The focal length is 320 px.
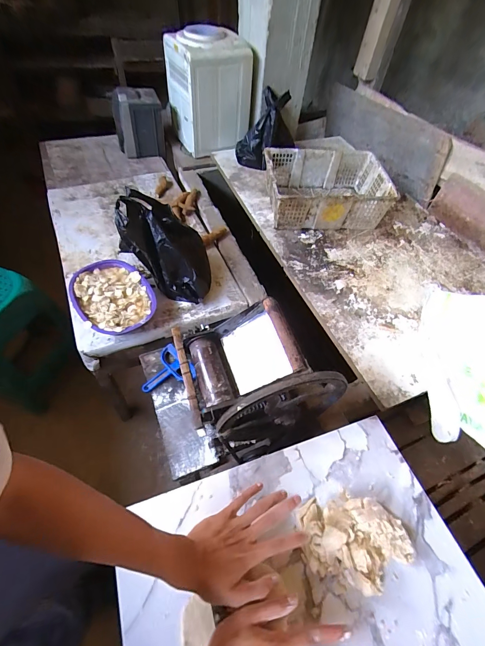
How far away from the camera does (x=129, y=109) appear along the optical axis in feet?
4.597

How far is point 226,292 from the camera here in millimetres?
1102

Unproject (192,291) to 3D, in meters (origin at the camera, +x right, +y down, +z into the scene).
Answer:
(-0.162, -0.104, 1.036)

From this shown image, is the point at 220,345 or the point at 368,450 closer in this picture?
the point at 368,450

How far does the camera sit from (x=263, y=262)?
3.981 ft

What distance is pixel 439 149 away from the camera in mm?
1332

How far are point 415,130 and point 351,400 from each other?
1.213 meters

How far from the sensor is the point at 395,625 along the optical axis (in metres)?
0.433

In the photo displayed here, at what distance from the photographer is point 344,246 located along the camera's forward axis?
4.145 ft

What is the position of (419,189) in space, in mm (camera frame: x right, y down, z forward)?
(851, -642, 1526)

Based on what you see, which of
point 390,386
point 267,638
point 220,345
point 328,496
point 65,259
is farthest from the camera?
point 65,259

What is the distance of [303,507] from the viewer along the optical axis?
0.510 metres

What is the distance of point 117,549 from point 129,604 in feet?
0.466

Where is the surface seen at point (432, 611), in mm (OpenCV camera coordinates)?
(265, 404, 442)

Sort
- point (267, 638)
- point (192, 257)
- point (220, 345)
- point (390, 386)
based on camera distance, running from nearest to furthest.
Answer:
point (267, 638)
point (220, 345)
point (390, 386)
point (192, 257)

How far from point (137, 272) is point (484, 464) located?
1220 mm

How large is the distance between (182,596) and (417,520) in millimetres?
378

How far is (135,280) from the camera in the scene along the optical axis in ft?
3.324

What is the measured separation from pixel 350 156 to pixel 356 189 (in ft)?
0.491

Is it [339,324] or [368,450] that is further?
[339,324]

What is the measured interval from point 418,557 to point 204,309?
0.799 metres

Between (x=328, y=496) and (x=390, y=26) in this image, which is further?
(x=390, y=26)

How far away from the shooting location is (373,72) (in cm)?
162.7
